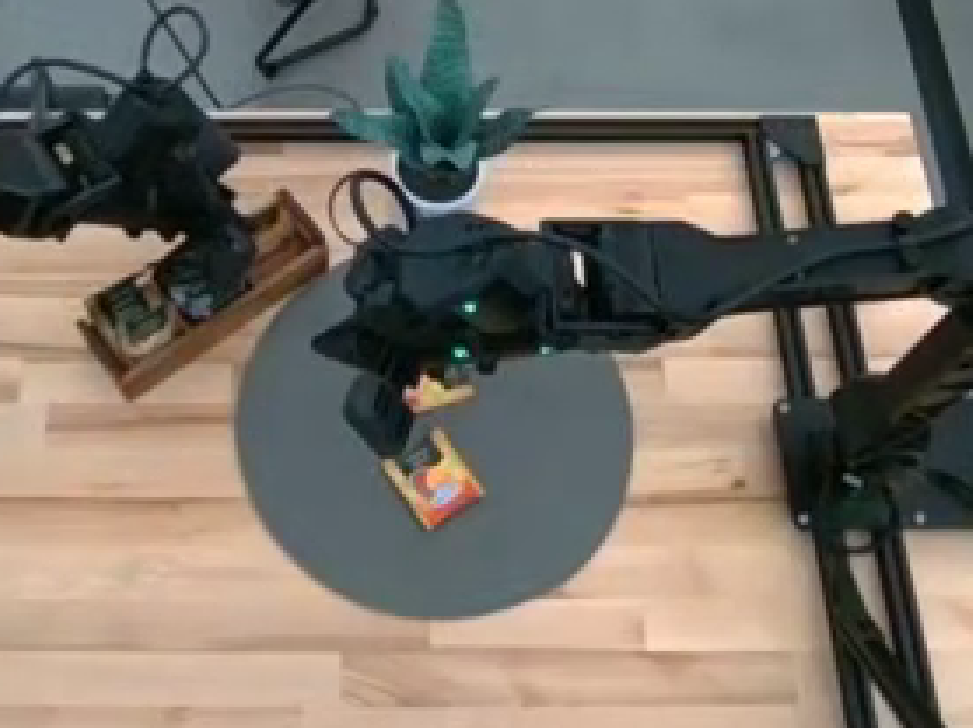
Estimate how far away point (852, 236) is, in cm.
65.8
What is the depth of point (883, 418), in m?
0.88
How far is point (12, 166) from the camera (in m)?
0.84
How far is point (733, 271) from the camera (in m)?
0.67
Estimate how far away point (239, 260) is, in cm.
95.5
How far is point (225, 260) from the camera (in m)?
0.96
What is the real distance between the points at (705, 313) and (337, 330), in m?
0.27
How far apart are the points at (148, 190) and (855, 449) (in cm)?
61.8
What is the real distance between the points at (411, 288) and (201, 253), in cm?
29.5
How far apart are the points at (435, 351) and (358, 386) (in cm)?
6.0
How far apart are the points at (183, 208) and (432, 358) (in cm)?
31.1
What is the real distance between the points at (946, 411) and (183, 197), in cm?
62.5
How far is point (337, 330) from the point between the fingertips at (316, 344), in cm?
2.6
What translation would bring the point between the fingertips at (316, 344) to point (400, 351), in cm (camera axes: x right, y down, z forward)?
6.0, 0.2, -7.0
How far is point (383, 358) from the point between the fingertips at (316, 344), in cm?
9.6
